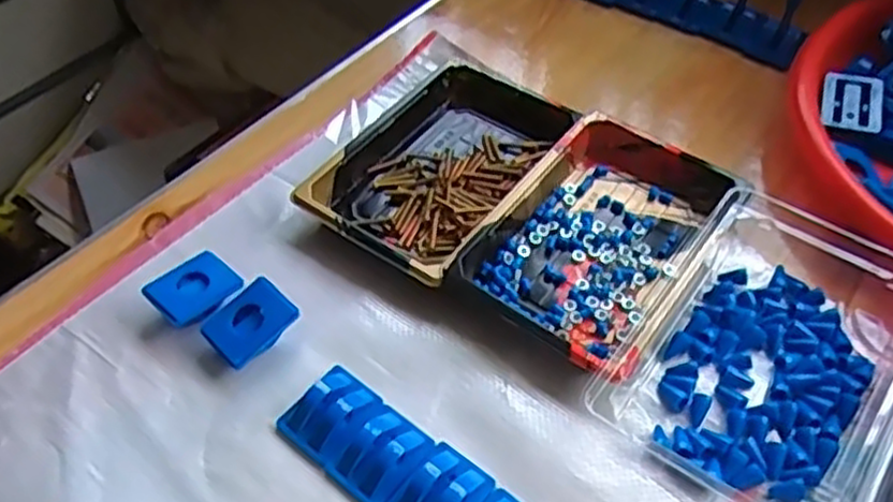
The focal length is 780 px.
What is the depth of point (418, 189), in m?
0.471
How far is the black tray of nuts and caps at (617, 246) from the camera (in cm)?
43.8
